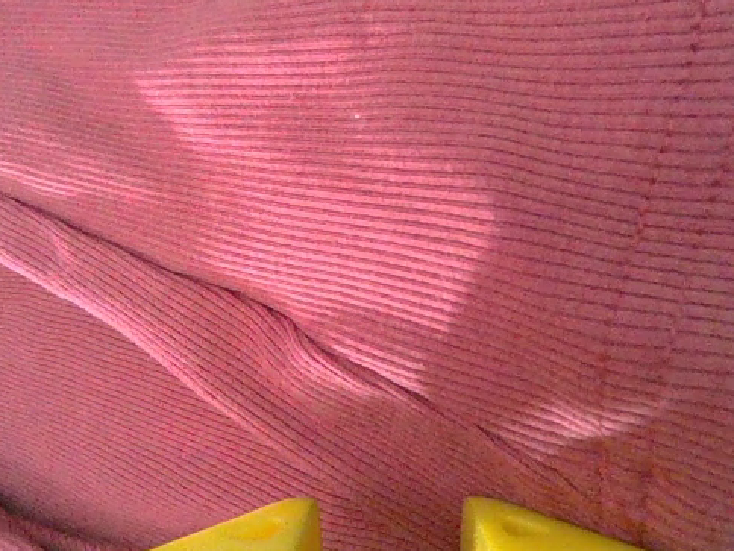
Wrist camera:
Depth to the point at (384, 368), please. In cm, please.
approximately 9.1 cm

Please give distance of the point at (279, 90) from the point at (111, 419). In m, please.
approximately 0.084 m

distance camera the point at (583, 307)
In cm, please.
approximately 7.3 cm

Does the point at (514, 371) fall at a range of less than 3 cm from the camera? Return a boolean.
false

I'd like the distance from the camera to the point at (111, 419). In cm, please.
approximately 13.3 cm

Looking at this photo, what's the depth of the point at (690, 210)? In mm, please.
approximately 68 mm

